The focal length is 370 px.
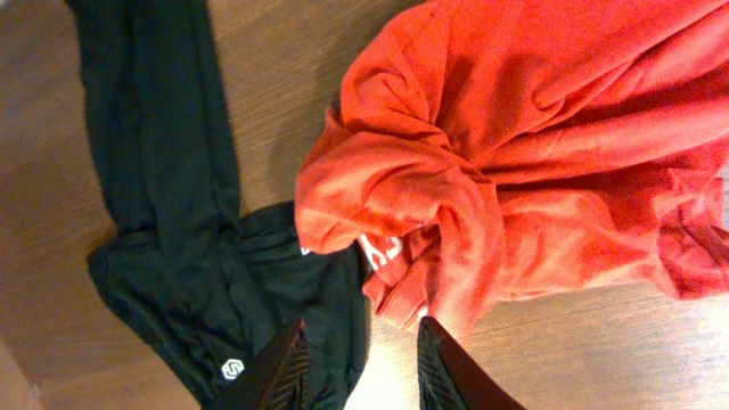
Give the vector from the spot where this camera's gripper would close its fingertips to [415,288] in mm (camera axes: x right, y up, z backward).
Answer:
(39, -30, -191)

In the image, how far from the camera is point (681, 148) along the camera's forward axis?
0.242m

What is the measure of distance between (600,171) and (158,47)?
0.374 metres

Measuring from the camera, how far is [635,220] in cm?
23.7

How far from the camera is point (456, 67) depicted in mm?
270

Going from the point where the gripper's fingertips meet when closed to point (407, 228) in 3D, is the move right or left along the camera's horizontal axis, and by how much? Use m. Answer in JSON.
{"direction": "right", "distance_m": 0.031}

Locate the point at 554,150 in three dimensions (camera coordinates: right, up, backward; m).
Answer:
(0.135, 0.039, -0.264)

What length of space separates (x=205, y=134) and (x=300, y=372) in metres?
0.310

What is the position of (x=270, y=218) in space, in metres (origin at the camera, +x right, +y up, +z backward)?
(-0.092, -0.012, -0.357)

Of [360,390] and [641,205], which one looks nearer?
[641,205]

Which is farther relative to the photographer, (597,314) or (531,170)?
(597,314)

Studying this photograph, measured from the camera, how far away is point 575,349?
0.315 m

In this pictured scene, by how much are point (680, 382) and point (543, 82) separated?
0.269m

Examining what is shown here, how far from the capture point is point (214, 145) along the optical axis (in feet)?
1.143

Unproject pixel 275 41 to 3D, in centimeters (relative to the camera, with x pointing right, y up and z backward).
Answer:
(-7.9, 14.3, -32.1)

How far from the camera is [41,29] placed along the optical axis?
0.382 m

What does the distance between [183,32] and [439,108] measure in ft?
0.771

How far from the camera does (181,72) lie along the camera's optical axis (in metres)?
0.331

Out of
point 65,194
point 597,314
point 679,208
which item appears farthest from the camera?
point 65,194

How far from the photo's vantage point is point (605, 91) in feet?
0.823

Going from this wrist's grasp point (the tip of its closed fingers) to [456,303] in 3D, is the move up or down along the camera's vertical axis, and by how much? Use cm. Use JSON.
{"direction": "down", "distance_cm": 3.3}

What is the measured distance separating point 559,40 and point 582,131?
6.3 centimetres

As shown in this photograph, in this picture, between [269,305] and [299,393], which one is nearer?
[299,393]

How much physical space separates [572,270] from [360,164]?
17.6 centimetres

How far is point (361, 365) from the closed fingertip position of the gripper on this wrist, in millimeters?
300

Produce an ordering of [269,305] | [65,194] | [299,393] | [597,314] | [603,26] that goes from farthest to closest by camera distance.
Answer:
[65,194] > [269,305] > [597,314] > [603,26] > [299,393]

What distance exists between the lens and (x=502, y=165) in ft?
0.915
